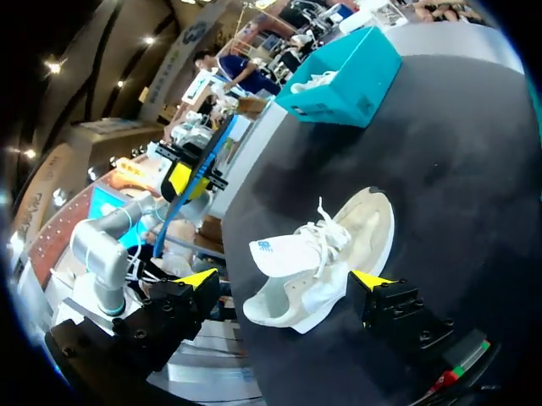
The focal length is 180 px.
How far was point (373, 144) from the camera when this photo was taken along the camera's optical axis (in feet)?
1.074

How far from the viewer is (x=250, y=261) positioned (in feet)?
1.781

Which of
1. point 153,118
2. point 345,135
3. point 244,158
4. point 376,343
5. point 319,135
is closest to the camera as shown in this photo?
point 376,343

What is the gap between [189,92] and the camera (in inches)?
181.82

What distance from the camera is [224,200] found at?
140.0 cm

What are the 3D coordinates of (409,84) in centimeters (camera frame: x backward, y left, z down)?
(-27.1, -30.8, -30.3)

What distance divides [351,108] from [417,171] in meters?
0.199

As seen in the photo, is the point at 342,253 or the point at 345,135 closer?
the point at 342,253

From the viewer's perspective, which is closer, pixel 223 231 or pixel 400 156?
pixel 400 156

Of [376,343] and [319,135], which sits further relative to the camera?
[319,135]

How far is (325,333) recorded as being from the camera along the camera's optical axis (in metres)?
0.246

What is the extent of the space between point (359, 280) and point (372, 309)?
0.077 ft

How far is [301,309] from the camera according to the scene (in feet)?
0.731

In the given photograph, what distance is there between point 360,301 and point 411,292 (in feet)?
0.104

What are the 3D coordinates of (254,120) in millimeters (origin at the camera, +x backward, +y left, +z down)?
(-1298, 230, -706)

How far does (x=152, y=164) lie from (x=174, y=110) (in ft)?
7.430

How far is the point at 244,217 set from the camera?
0.716m

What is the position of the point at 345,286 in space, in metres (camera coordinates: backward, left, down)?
(-0.226, -0.088, 0.112)

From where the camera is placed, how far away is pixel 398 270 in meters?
0.206

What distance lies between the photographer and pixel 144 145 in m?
4.884

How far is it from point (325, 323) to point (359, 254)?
149 millimetres

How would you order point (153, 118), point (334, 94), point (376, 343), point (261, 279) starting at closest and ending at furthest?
point (376, 343) → point (334, 94) → point (261, 279) → point (153, 118)

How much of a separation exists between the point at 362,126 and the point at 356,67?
0.486ft
